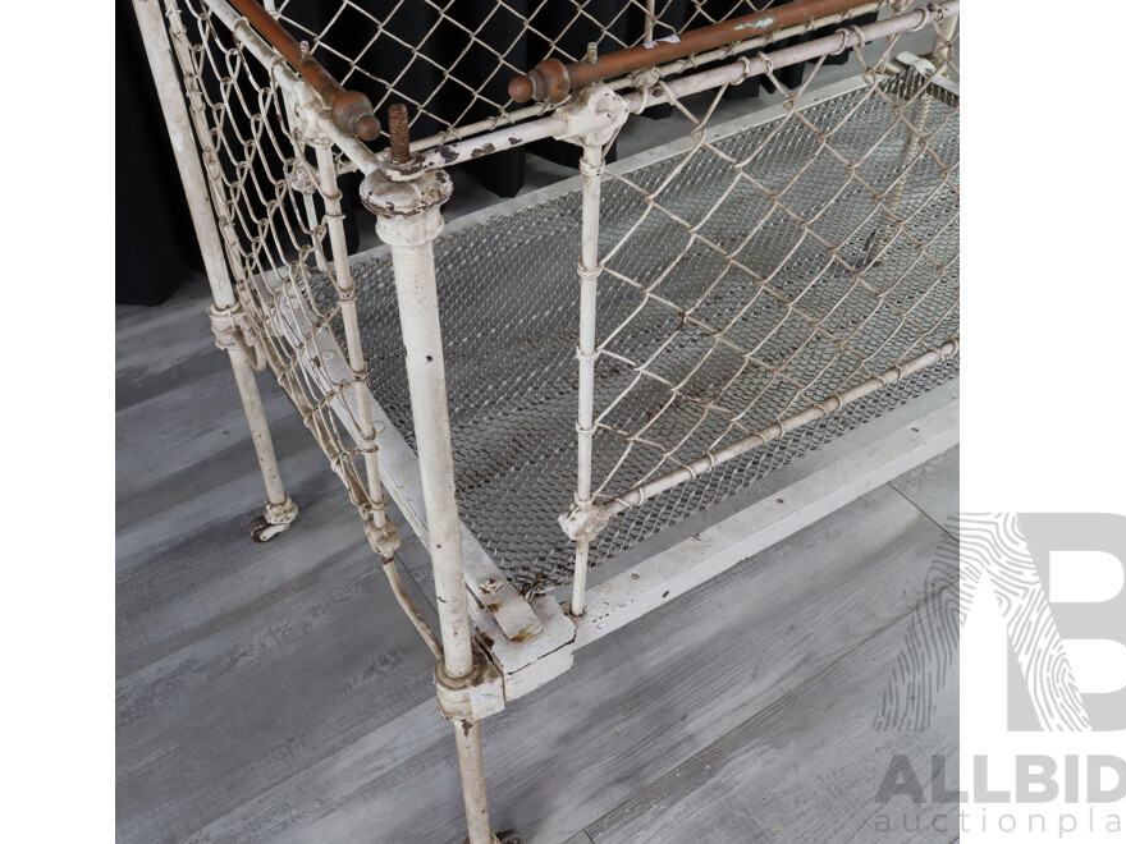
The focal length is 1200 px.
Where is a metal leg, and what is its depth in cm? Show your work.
Pixel: (434, 448)
Opposite edges: (397, 118), (476, 840)
Size in pixels = √((476 − 397)² + (840 − 118)²) = 726 px
Real size ≈ 61.6 cm
Depth = focal length × real size ÷ size in pixels = 1200 × 61.6 ÷ 726 = 101.8 cm
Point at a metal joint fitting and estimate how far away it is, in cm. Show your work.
Pixel: (407, 206)
Opposite edges: (361, 201), (440, 209)
Size in pixels = √((440 − 361)² + (209 − 201)²) = 79 px
Real size ≈ 6.1 cm
Depth = focal length × real size ÷ size in pixels = 1200 × 6.1 ÷ 79 = 92.7 cm
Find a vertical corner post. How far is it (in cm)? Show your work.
Pixel: (593, 138)
Opposite edges: (581, 614), (596, 85)
Size in pixels = √((596 − 581)² + (614 − 85)²) = 529 px
Real size ≈ 43.5 cm
Depth = focal length × real size ÷ size in pixels = 1200 × 43.5 ÷ 529 = 98.7 cm
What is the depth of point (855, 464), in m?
1.454
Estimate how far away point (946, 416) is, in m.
1.523
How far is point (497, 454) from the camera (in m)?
1.487
